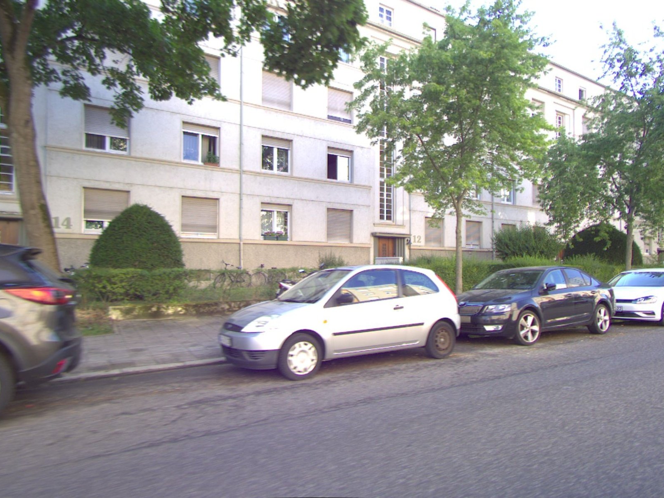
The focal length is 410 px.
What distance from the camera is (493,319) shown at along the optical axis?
7.42m

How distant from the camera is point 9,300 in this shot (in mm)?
3572

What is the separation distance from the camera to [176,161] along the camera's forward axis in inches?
661

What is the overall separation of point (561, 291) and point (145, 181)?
14.7 m

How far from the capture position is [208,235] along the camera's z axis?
1763cm

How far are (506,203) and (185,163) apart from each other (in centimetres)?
2163

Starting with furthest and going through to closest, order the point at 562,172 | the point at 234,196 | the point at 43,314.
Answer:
the point at 562,172, the point at 234,196, the point at 43,314

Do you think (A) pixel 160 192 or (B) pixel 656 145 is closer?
(A) pixel 160 192

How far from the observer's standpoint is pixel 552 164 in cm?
2235

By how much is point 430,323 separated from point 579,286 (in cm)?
467

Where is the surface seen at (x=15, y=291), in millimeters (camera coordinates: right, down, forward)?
(-2907, 378, 3656)

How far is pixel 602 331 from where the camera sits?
9004 mm

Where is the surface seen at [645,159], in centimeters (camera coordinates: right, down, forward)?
(1371, -378, 1831)

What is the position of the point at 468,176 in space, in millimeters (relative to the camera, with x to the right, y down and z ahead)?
(3886, -1981, 11804)

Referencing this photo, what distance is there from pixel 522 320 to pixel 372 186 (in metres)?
15.6

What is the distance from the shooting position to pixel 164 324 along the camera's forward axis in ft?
31.4

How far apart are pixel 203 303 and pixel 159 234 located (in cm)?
232

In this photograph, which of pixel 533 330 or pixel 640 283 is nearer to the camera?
pixel 533 330

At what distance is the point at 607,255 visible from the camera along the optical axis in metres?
24.7

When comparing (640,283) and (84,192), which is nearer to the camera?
(640,283)

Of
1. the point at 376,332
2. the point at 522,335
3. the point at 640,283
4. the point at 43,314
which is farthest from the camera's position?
the point at 640,283

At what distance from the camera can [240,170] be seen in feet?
60.0

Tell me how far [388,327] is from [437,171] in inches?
322
